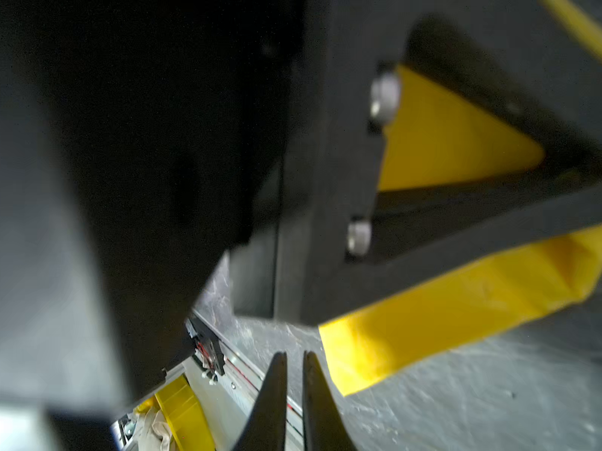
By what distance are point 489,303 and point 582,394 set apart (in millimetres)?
38

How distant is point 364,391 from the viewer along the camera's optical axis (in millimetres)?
160

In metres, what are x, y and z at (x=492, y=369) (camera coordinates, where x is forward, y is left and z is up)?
(0.098, -0.071, -0.050)

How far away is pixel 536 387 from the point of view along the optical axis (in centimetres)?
8.9

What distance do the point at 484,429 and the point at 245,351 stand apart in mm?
247

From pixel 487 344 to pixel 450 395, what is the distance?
3.5 cm

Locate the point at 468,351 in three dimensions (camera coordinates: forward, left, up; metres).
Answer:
(0.102, -0.065, -0.046)

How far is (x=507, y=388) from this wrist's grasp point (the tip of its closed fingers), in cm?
7.9

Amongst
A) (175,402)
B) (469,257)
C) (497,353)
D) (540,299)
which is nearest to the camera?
(469,257)

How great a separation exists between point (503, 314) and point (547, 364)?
0.083 ft

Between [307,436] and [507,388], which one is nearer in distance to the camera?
[307,436]

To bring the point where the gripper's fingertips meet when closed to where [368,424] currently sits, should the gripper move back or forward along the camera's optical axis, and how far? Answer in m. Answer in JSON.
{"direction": "forward", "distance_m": 0.073}

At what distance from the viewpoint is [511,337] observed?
8.9 cm

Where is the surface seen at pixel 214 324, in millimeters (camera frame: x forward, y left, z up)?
(367, 126, -134)

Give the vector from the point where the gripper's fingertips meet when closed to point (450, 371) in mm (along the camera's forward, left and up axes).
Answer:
(15, -67, -10)

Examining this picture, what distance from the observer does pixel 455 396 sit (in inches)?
4.47

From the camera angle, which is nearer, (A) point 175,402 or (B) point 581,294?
(B) point 581,294

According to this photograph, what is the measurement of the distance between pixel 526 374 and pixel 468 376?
0.021 metres

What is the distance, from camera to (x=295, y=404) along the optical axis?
0.246 meters

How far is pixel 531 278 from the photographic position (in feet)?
0.245

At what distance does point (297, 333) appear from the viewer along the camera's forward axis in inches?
7.77

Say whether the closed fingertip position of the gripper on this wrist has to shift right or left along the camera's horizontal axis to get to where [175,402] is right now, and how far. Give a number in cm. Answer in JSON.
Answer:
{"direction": "left", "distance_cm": 34.4}

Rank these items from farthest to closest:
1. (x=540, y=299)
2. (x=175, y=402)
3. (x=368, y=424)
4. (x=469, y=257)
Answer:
(x=175, y=402) → (x=368, y=424) → (x=540, y=299) → (x=469, y=257)

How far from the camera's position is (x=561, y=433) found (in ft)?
0.291

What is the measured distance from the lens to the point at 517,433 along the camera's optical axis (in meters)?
0.100

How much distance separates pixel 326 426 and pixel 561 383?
79 mm
